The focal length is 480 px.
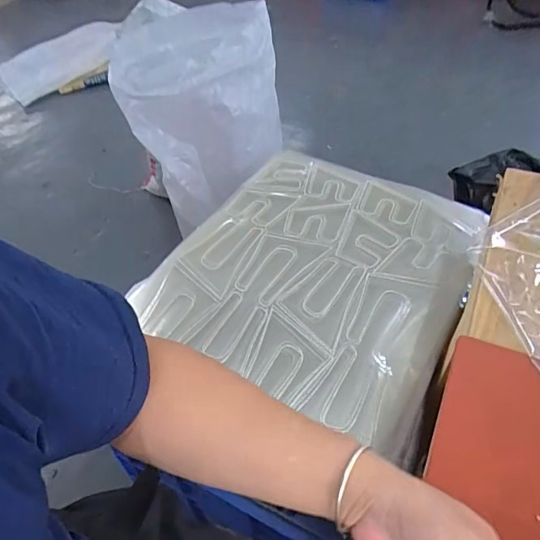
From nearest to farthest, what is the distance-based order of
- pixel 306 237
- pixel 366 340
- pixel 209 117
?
pixel 366 340, pixel 306 237, pixel 209 117

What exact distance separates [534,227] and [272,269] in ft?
1.248

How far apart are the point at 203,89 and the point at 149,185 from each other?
849mm

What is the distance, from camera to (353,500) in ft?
1.009

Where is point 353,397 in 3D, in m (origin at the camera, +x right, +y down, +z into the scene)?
(0.113, 0.174, 0.647)

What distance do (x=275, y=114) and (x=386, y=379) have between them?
2.385 ft

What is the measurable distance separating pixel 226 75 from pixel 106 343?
3.027 feet

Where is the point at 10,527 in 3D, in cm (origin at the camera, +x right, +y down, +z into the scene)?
(-10.2, 10.1, 18.7)

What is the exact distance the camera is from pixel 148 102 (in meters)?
1.138

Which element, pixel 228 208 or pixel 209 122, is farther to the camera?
pixel 209 122

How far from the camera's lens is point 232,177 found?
1208mm

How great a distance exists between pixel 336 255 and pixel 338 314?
117 mm

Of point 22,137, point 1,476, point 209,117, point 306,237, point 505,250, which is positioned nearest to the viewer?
point 1,476

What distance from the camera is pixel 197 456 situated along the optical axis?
1.091ft

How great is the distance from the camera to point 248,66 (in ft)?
3.510

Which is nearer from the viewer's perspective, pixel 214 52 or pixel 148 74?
pixel 214 52

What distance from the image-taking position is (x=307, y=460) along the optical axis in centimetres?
31.9

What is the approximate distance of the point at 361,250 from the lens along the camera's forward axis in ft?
2.586

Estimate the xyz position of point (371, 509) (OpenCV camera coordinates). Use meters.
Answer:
(0.064, 0.151, 0.299)

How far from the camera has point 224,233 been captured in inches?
33.55

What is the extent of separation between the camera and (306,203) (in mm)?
882

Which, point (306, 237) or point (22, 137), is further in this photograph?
point (22, 137)

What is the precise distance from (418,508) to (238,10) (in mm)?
1071
